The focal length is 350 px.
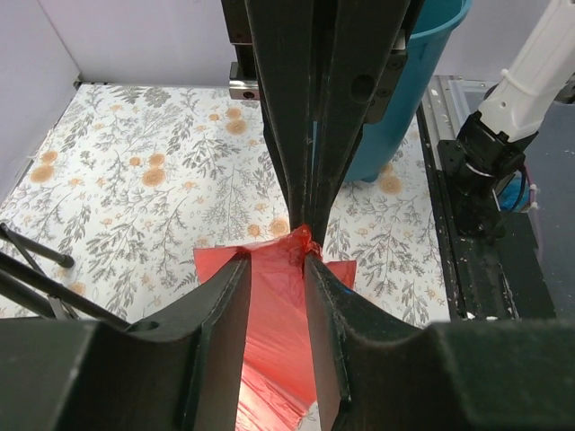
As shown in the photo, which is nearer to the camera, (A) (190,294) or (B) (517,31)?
(A) (190,294)

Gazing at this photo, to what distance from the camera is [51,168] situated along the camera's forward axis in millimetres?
625

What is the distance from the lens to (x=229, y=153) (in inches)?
25.05

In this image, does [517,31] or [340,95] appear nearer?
[340,95]

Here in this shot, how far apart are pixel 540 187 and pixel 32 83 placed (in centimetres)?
93.1

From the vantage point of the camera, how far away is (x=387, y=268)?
507 mm

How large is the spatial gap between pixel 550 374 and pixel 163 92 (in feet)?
2.639

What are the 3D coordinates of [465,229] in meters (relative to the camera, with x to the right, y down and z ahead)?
(0.284, 0.016, 0.536)

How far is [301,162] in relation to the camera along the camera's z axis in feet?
0.441

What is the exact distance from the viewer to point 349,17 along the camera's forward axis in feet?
0.336

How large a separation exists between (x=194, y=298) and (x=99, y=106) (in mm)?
757

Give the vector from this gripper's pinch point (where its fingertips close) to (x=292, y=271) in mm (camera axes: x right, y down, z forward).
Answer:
(7, 6, 11)

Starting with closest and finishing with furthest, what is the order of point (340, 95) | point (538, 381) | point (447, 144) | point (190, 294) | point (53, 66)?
point (538, 381) < point (190, 294) < point (340, 95) < point (447, 144) < point (53, 66)

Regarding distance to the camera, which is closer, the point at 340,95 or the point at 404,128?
the point at 340,95

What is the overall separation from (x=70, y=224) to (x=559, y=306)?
72.9 centimetres

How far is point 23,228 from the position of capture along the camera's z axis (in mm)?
556

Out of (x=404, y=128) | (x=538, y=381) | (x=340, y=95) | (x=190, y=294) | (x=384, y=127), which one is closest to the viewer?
(x=538, y=381)

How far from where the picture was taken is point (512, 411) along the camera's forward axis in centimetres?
2.9

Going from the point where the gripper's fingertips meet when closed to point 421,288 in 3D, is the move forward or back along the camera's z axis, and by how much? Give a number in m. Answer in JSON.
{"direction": "forward", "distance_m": 0.341}

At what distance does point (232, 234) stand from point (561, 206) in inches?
20.90

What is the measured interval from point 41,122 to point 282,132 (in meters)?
0.746

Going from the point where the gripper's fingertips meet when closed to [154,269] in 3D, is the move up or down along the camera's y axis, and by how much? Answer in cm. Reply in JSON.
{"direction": "down", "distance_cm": 5.6}

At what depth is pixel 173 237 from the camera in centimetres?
54.2

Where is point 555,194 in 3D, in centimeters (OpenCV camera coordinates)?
(45.7, -4.0, 57.7)

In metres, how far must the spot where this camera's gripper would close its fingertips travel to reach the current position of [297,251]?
0.010

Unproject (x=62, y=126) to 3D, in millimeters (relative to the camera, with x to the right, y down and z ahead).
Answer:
(-429, -183, 687)

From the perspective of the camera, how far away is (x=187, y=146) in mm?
647
